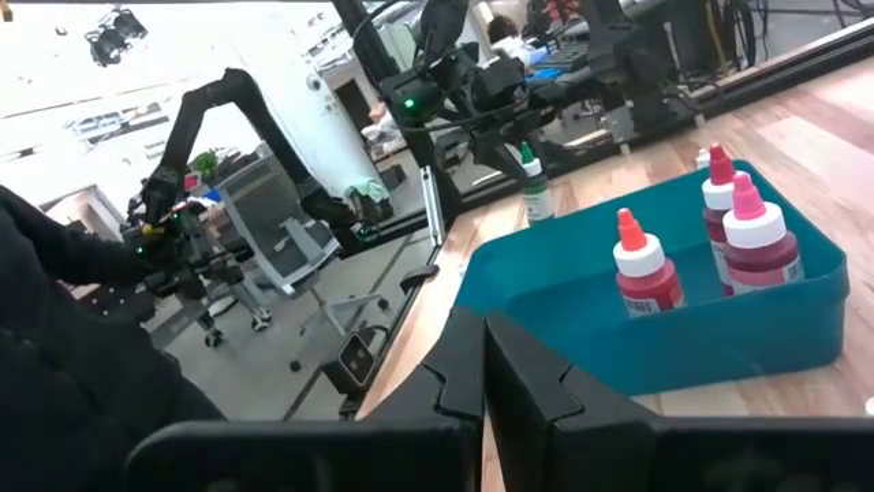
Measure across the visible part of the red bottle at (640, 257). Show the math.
Real span ≈ 6.6 cm
Edges: (626, 209), (657, 311)
Span in the image = √((657 - 626)² + (311 - 209)²) = 107 px
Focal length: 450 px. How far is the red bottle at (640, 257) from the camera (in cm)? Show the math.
Distance = focal length · real span / span in the image = 450 · 6.6 / 107 = 27.8 cm
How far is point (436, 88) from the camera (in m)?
0.57
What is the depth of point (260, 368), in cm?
287.7
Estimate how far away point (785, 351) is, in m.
0.25
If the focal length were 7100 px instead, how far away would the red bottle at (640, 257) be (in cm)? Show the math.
Distance = focal length · real span / span in the image = 7100 · 6.6 / 107 = 437.9 cm
